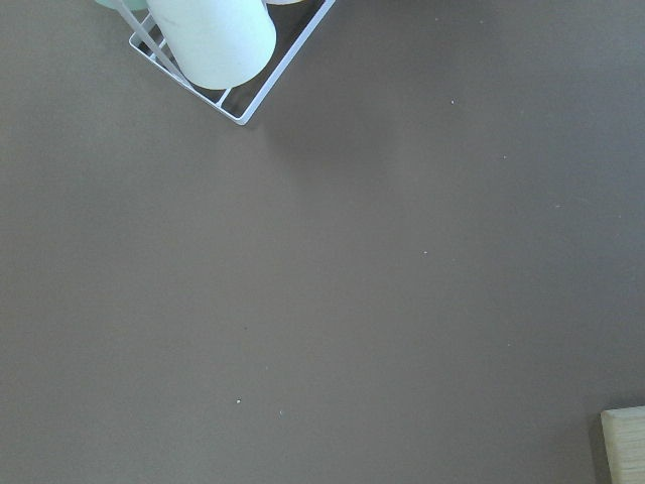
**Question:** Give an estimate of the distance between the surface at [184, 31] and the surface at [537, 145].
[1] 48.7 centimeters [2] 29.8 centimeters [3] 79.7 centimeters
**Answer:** [2] 29.8 centimeters

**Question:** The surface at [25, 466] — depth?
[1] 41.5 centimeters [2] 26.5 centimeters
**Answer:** [1] 41.5 centimeters

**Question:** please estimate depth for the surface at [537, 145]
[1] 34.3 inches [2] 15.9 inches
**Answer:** [2] 15.9 inches

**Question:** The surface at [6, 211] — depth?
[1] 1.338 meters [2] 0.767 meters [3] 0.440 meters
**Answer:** [3] 0.440 meters

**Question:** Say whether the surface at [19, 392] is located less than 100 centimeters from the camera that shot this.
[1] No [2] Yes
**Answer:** [2] Yes

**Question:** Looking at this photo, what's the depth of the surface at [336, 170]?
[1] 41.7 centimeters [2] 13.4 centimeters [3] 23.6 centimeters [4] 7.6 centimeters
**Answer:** [1] 41.7 centimeters

